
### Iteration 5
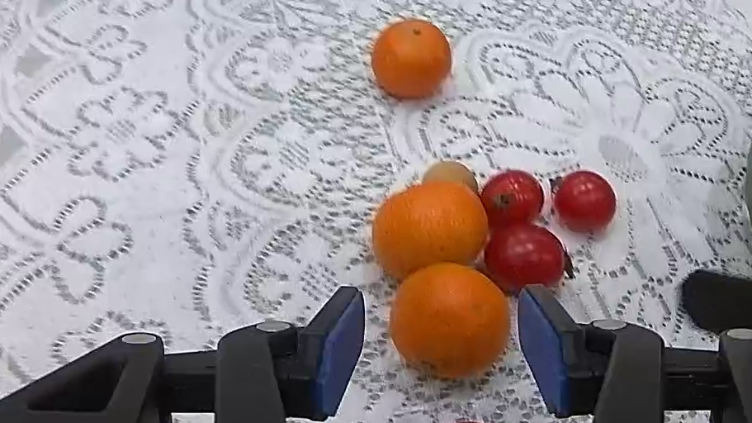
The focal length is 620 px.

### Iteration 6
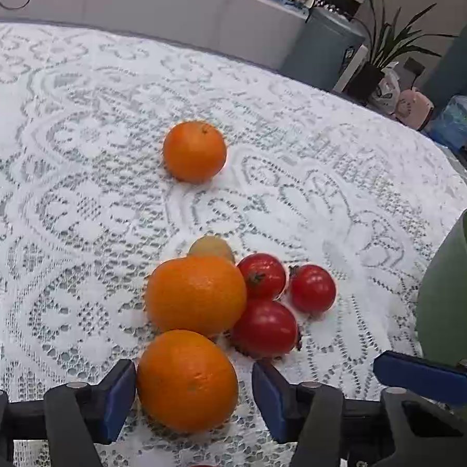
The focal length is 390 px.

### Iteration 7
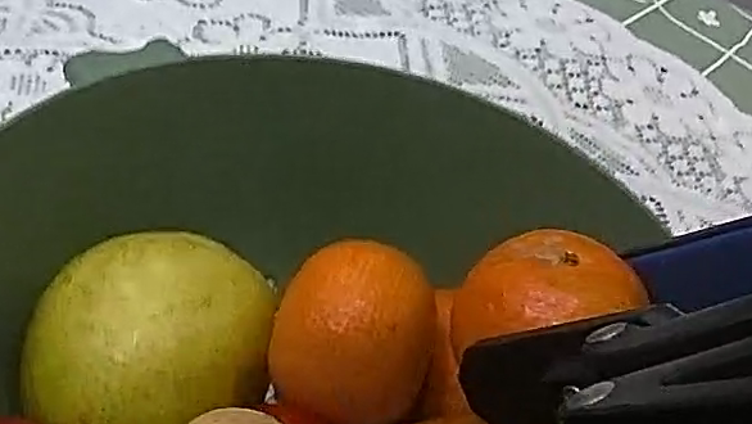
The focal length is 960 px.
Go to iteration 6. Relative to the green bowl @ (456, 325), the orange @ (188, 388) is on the left in the image.
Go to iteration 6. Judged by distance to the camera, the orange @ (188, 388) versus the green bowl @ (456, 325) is closer.
